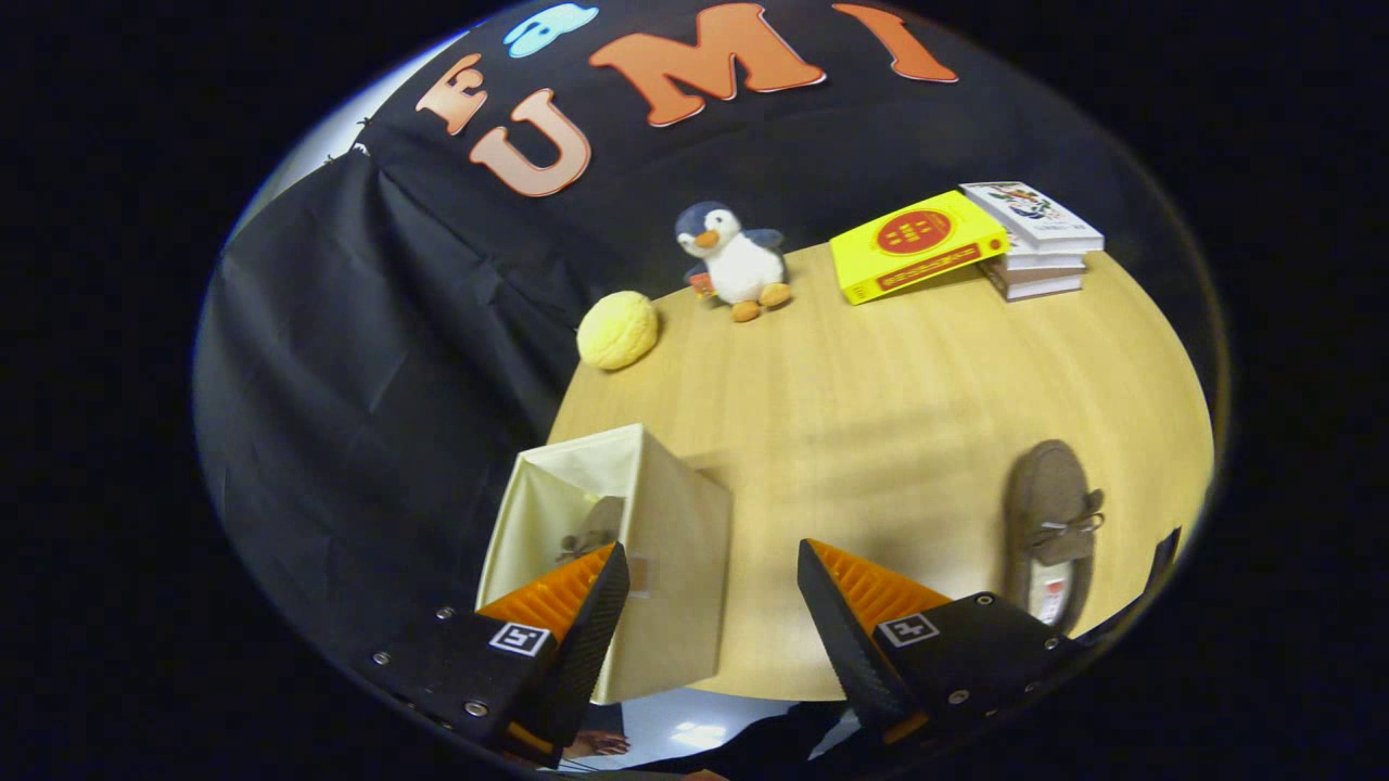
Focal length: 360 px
Q1. what depth is the yellow book at [916, 244] at
Measure in cm.
A1. The camera is 37 cm from the yellow book at [916, 244].

Q2. between the penguin toy at [733, 260] and the wooden table at [891, 401] which is further from camera
A2. The penguin toy is farther.

Q3. Does the width of the yellow round plush at [615, 330] exceed 30 cm?
A3. nope

Q4. which of the yellow round plush at [615, 330] and the cream fabric storage box at [661, 542] does the camera see from farther away
A4. The yellow round plush is more distant.

